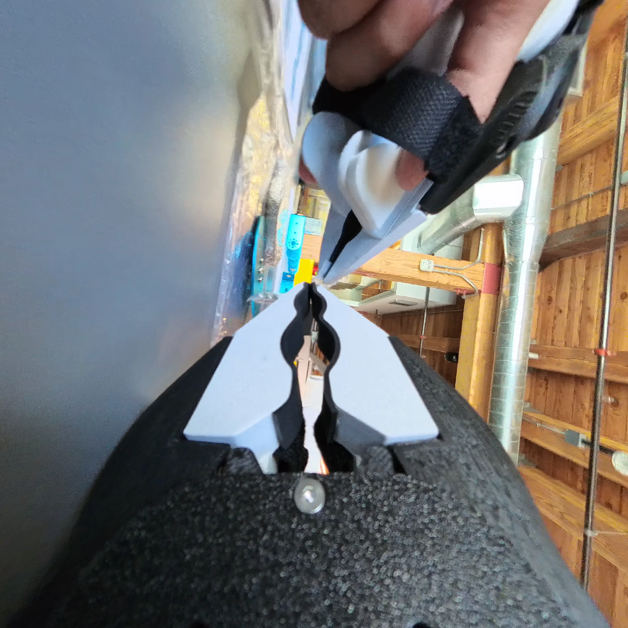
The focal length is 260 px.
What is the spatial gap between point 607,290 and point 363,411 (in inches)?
102.03

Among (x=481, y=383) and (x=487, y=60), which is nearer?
(x=487, y=60)

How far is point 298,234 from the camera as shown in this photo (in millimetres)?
449

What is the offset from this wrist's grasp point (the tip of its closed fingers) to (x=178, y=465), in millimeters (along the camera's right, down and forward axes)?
(-29, 49, -94)

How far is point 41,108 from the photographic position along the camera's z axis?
35 mm

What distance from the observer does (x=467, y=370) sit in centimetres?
292.8

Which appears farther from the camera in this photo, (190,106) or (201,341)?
(201,341)

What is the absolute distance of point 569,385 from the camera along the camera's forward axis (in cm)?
249.6

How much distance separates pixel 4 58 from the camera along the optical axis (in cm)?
3.1

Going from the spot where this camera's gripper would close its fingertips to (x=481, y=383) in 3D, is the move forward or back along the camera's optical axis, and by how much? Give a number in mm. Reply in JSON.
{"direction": "forward", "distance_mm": 2676}

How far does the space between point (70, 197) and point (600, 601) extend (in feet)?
12.261

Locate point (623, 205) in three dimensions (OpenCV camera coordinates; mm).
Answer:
(2620, -917, 2228)

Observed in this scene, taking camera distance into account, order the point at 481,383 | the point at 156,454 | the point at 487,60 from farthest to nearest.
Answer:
the point at 481,383 > the point at 487,60 > the point at 156,454

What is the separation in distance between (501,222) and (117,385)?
3.607m

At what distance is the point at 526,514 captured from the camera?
5.0 centimetres

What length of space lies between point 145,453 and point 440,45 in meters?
0.164

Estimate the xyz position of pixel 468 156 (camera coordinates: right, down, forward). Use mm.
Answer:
(65, -66, 110)

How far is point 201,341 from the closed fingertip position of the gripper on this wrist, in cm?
6.7

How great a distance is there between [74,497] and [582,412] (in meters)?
3.467

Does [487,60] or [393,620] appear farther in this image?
[487,60]

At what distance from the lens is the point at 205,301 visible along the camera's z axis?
110 mm

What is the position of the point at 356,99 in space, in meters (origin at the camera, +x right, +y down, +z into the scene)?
(0.019, -0.094, 0.115)

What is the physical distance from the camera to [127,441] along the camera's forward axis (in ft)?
0.206

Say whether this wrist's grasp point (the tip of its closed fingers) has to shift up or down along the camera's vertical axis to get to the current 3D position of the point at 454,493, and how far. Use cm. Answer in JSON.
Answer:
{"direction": "down", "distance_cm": 5.1}

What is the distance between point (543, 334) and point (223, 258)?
3.665m

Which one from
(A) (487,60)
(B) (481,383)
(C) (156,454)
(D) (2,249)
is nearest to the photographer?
(D) (2,249)

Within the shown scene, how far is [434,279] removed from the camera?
2.832m
